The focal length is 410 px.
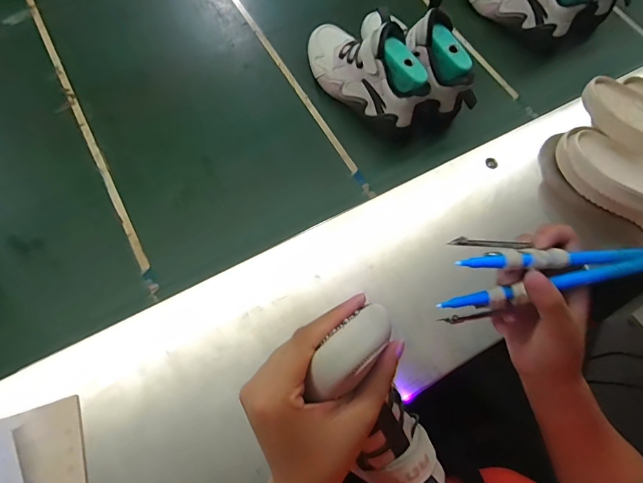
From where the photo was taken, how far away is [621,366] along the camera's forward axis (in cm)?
55.6

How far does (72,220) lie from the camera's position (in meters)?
0.554

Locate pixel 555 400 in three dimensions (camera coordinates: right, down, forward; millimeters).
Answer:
(193, 132, 326)

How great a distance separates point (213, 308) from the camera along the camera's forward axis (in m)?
0.479

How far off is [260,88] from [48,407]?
20.43 inches

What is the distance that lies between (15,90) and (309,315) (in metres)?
0.590

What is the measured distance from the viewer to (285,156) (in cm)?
62.4

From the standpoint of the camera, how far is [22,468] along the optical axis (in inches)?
15.68

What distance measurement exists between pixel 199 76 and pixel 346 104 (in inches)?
10.31

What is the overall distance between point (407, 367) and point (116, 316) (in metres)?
0.354

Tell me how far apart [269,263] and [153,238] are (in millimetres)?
168

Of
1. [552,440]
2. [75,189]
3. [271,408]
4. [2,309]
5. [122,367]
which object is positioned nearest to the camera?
[271,408]

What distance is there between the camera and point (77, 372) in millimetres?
451

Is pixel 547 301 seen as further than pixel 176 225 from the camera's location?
No

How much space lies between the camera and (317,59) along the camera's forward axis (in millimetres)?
641

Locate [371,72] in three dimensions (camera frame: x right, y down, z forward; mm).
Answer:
(68, -229, 555)

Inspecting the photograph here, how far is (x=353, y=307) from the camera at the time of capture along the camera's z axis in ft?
0.834

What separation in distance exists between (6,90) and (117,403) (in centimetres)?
53.9

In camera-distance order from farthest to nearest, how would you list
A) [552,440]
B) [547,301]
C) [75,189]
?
[75,189], [552,440], [547,301]

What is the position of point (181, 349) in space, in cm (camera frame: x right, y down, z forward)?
(-15.6, 12.1, 45.5)

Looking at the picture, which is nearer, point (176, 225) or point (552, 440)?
point (552, 440)

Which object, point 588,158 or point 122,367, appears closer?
point 122,367

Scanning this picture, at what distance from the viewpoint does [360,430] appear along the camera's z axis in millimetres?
248
